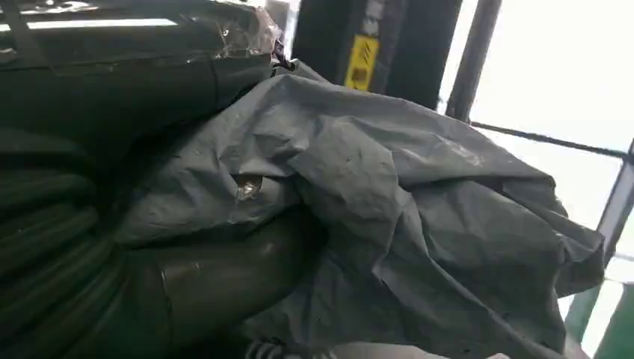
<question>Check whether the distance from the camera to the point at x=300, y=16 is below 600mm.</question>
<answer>Yes</answer>
